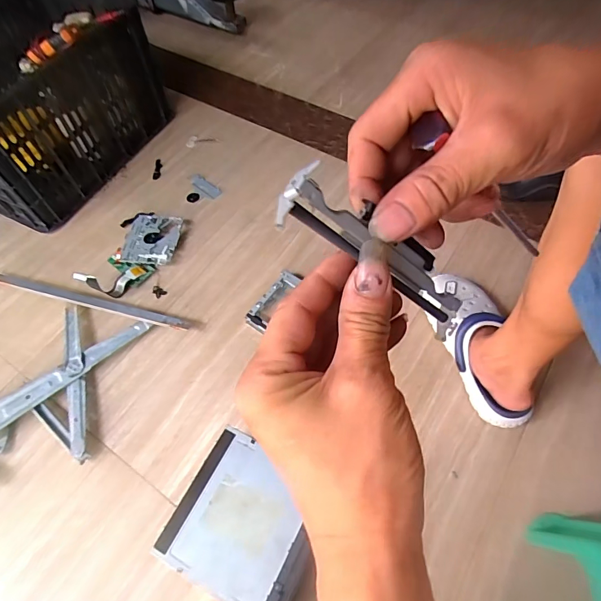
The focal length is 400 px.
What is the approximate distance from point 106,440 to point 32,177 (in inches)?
22.10

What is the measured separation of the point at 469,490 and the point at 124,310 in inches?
27.15

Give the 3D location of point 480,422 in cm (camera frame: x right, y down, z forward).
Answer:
(30.7, 20.8, 68.8)

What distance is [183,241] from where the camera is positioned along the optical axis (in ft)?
2.982

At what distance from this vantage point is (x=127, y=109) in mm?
985

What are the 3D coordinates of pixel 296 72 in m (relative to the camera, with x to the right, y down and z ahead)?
(-0.015, -0.806, 1.428)

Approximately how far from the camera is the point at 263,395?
17.0 centimetres

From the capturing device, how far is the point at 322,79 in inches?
57.13

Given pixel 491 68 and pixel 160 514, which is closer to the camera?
pixel 491 68

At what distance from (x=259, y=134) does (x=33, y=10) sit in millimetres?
638

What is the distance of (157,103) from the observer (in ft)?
3.440

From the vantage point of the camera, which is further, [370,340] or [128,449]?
[128,449]

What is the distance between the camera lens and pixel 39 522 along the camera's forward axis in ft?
2.155

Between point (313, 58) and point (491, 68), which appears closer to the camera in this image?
point (491, 68)

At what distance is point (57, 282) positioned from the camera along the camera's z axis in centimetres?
88.4

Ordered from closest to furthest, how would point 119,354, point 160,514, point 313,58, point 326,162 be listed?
point 160,514
point 119,354
point 326,162
point 313,58

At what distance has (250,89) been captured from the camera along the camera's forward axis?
3.792 ft

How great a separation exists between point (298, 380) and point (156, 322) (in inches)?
26.16

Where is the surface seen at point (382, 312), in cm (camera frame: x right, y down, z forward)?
(3.8, 0.5, 18.7)

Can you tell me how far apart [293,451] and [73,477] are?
2.238 ft

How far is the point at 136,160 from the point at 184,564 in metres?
0.926

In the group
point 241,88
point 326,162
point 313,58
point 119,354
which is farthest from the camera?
point 313,58

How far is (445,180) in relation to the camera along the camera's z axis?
0.177 m
